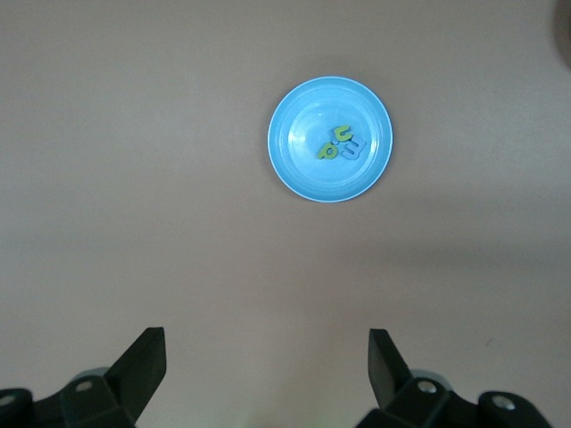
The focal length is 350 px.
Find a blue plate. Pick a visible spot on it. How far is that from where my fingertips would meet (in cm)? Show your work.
Where the fingertips would meet: at (266, 348), depth: about 16.4 cm
Blue plate: at (330, 135), depth: about 57.2 cm
Ahead = object depth - fingertip depth = 57.2 - 16.4 = 40.8 cm
Right of the fingertips: about 8.0 cm
Down from the fingertips: about -19.8 cm
Distance = sqrt(ahead^2 + right^2 + down^2) = sqrt(40.8^2 + 8.0^2 + (-19.8)^2) = 46.1 cm
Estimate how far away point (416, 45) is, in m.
0.544
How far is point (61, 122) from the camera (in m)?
0.611
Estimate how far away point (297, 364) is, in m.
0.654
